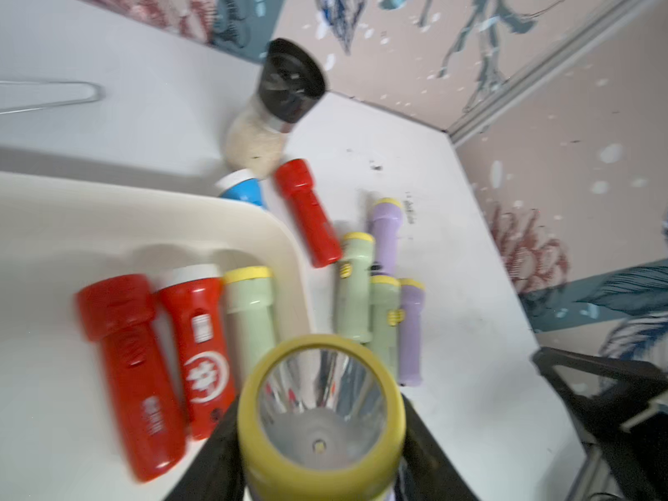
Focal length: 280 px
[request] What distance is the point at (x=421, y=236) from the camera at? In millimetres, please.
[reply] 508 mm
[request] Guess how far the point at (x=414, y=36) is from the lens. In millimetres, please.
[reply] 504 mm
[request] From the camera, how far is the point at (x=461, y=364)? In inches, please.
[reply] 17.6 in
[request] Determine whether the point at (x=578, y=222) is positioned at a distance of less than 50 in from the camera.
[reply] yes
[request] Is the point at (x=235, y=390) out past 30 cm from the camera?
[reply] no
